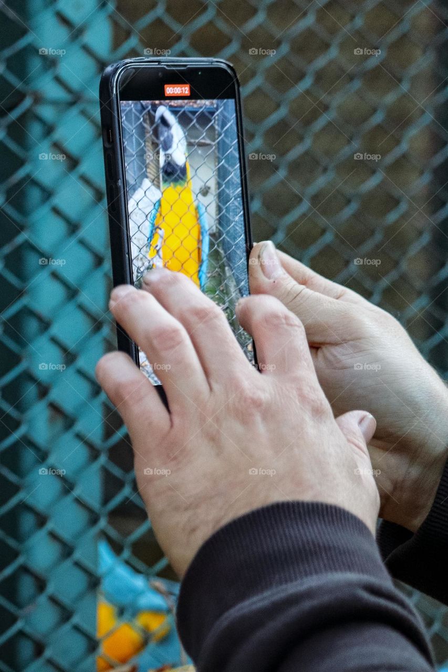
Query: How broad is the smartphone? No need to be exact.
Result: 6 cm
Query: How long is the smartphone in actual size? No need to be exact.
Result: 14 cm
